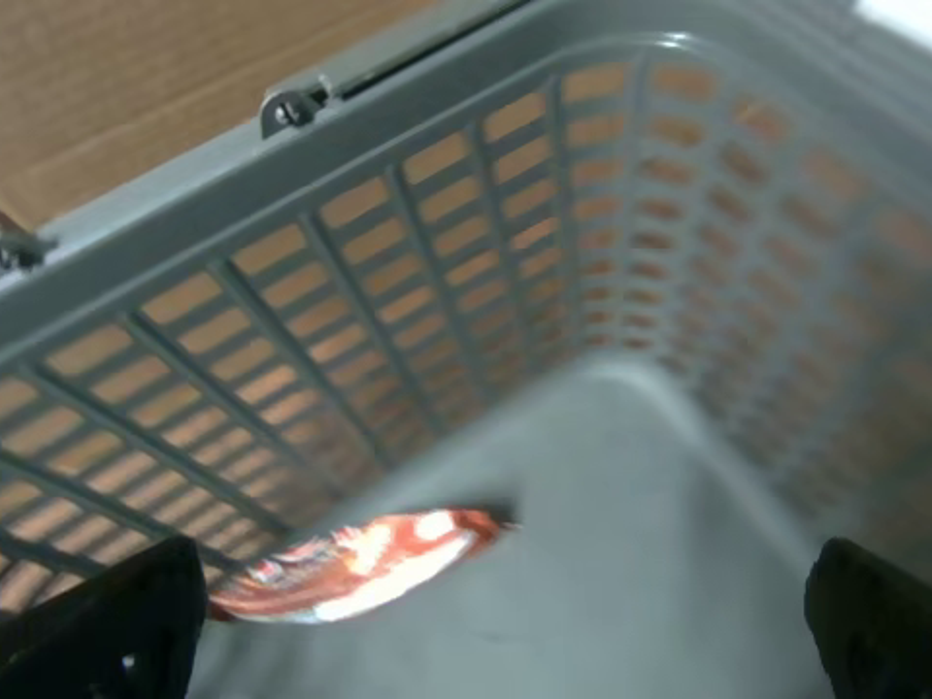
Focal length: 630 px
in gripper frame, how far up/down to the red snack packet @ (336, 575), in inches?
down 8.0 in
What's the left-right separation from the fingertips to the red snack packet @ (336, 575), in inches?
left 3.8 in
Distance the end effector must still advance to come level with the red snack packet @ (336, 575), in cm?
~19.6 cm
